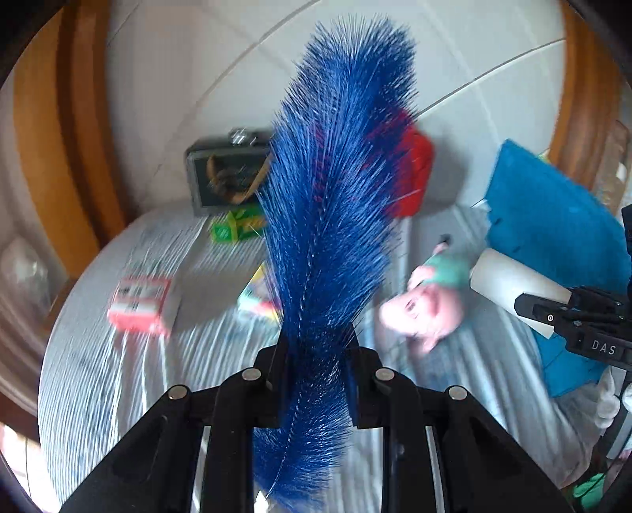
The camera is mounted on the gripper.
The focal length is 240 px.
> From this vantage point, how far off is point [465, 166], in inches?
25.2
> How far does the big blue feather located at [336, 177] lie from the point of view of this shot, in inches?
3.2
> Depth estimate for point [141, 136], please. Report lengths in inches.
19.8
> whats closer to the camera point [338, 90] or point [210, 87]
point [338, 90]
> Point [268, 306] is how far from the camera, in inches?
13.9
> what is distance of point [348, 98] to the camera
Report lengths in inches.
2.9
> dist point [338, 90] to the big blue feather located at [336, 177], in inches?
1.4
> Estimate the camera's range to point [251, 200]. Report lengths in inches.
22.4
